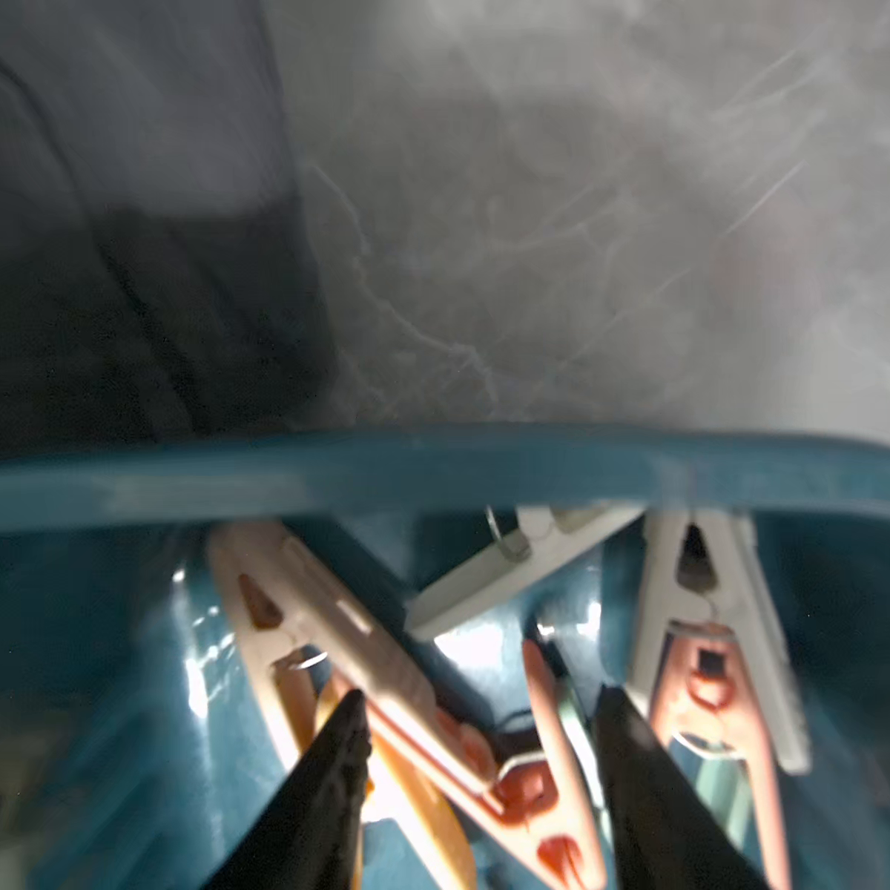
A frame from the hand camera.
Tell me how much farther the gripper must advance to line up with the pastel plastic clothespins located at (344, 633). Use centimeters. Leave out the unit.
=> 1.1
Is the pastel plastic clothespins located at (344, 633) right of the gripper or left of it?
=> left
